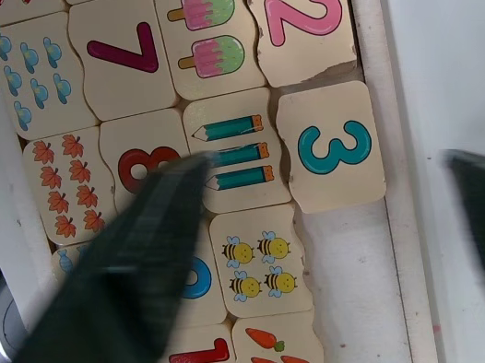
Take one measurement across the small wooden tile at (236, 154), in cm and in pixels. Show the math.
Real size ≈ 3.5 cm
Edge pixels: (223, 95), (248, 208)
Size in the image = sqrt((248 - 223)^2 + (208 - 95)^2) = 116 px
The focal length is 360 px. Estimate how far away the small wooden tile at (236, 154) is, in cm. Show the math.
Depth = focal length * real size / size in the image = 360 * 3.5 / 116 = 10.9 cm
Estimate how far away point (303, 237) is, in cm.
11.1
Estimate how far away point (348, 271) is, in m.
0.11
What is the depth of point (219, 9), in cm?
10.1
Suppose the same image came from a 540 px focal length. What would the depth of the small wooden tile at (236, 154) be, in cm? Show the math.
Depth = focal length * real size / size in the image = 540 * 3.5 / 116 = 16.3 cm
